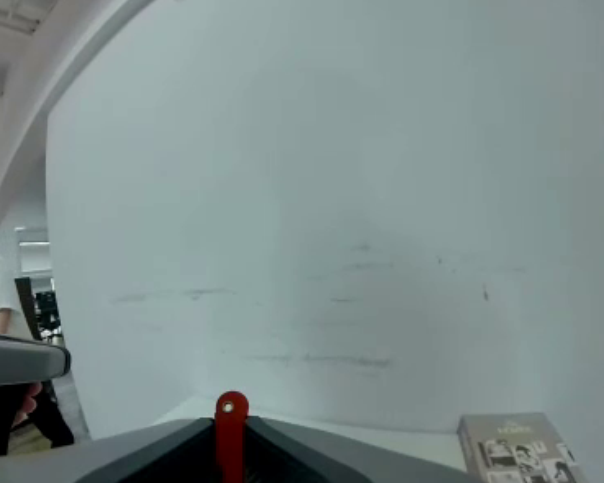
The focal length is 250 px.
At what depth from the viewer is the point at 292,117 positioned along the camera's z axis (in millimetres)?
487

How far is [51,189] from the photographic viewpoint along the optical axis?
0.85 m

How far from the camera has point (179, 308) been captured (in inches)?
21.73

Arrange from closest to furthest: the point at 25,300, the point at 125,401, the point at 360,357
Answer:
1. the point at 360,357
2. the point at 125,401
3. the point at 25,300

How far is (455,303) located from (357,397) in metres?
0.24

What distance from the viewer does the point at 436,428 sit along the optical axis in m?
0.37

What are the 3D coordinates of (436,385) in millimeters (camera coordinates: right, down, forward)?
(250, 234, 383)

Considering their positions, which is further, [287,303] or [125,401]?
[125,401]

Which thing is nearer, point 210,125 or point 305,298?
point 305,298

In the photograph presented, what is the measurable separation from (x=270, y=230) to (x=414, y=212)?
256 mm

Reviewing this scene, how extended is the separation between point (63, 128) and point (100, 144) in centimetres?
48.6

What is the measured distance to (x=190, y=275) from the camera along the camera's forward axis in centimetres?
54.4

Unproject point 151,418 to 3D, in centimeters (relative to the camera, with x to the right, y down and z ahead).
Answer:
(-48.4, 58.4, 58.0)

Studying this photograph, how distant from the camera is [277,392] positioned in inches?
18.19

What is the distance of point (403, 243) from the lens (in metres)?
0.42

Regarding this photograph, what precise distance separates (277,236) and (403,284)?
9.47 inches

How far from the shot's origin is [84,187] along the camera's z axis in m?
0.73
